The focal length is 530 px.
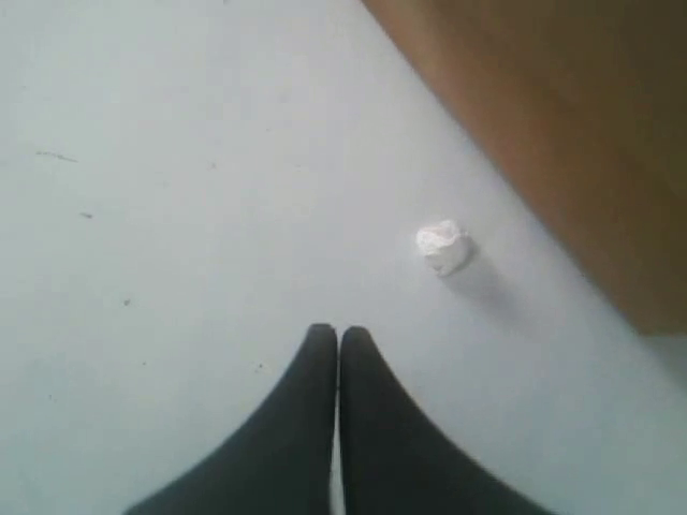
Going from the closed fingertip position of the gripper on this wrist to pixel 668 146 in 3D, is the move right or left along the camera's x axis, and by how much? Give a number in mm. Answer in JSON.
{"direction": "right", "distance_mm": 76}

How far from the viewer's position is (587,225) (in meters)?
0.181

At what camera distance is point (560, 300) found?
21.1cm

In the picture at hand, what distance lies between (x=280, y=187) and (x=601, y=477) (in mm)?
166

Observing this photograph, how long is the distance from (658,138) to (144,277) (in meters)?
0.169

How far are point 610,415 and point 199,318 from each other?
162 millimetres

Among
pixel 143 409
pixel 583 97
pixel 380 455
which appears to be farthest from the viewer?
pixel 143 409

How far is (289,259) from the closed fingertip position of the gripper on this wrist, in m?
0.089

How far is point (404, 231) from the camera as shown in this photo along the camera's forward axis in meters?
0.209

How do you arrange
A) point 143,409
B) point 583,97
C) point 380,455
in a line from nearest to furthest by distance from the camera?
point 380,455
point 583,97
point 143,409

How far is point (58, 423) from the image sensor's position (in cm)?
18.9

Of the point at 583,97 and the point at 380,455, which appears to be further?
the point at 583,97

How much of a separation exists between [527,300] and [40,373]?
0.184 meters

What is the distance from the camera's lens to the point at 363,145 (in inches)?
8.34

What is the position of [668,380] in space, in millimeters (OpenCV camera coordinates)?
(129, 58, 211)

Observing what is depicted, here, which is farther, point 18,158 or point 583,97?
point 18,158

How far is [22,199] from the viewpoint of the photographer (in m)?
0.197

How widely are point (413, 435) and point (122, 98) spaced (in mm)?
179

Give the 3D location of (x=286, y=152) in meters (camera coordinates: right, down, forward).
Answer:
(-0.022, -0.032, 0.209)

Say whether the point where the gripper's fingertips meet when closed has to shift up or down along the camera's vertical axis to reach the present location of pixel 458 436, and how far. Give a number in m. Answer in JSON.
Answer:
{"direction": "down", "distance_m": 0.044}

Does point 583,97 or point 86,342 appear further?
point 86,342

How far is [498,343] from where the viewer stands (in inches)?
8.14

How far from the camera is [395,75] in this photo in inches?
8.52

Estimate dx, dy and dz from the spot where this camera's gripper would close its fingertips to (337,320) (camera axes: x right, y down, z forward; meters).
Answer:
(-0.001, 0.001, 0.082)

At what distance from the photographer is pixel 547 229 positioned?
21.3cm

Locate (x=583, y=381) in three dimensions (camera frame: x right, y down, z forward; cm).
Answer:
(9.4, 5.7, 20.8)

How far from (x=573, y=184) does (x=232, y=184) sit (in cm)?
12.2
